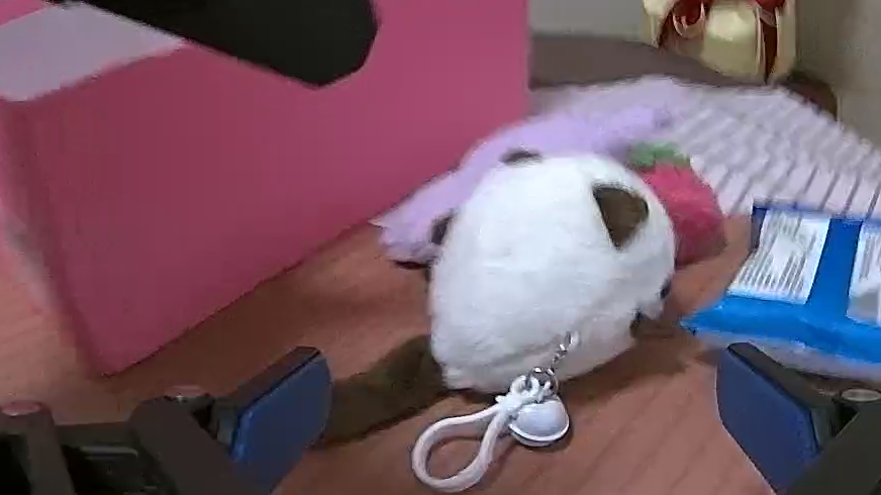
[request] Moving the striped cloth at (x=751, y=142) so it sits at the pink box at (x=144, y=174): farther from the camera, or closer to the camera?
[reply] closer
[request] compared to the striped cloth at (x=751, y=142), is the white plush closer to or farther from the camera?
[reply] closer
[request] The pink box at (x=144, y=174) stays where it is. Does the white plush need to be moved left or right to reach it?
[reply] left
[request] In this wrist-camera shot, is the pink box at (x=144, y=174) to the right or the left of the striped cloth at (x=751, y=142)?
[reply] left
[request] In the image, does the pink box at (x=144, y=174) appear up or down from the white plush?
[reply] up
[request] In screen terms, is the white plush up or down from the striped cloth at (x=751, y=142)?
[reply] down
